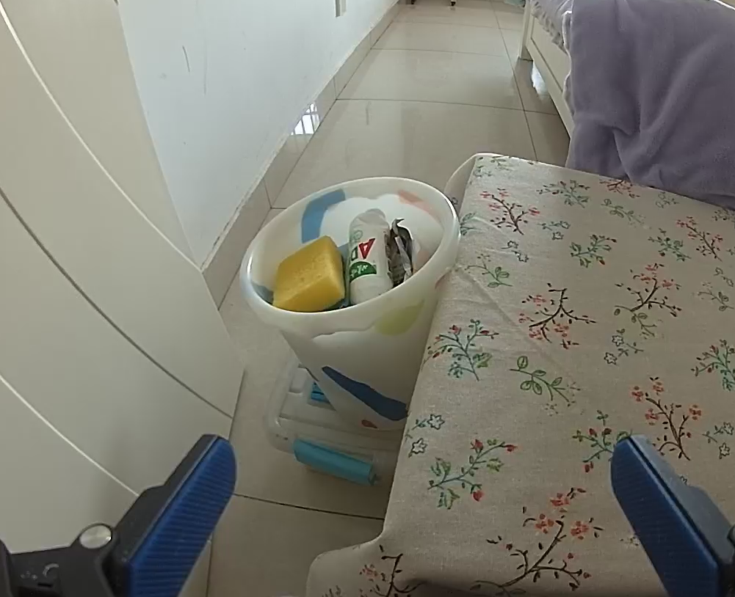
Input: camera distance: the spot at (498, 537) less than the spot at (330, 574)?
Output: Yes
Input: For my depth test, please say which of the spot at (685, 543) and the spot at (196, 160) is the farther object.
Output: The spot at (196, 160)
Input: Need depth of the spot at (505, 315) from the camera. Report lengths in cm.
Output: Roughly 29.2 cm
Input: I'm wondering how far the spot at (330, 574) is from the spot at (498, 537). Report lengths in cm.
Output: Roughly 12.4 cm
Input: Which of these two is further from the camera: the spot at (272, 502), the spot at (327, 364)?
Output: The spot at (272, 502)
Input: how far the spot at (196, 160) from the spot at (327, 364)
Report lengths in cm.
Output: Roughly 45.2 cm
